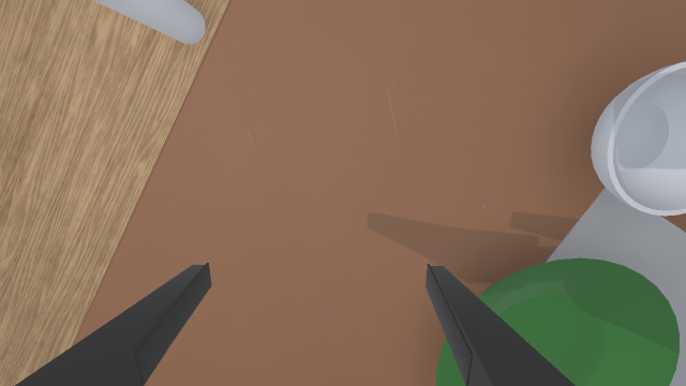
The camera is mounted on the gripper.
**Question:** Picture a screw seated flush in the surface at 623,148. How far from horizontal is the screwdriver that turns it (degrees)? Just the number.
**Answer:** 90

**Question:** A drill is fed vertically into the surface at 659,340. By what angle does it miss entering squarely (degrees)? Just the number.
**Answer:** 30

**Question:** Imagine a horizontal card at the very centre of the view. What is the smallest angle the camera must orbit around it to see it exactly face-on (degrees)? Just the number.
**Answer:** 14

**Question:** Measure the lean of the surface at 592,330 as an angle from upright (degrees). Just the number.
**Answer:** 90

